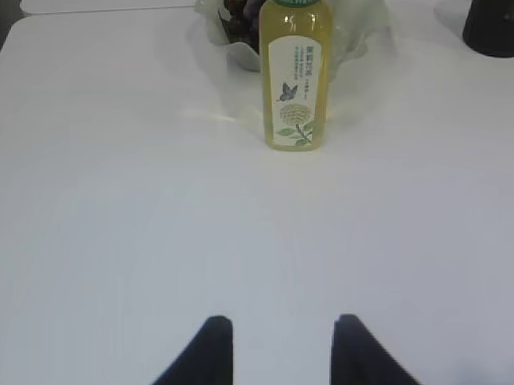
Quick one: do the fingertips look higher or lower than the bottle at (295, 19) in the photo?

Lower.

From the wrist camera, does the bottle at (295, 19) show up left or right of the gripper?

Right.

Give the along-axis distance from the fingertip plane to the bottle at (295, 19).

32.4 cm.

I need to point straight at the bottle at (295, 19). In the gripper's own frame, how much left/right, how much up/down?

Right by 1.4 cm and up by 7.9 cm.

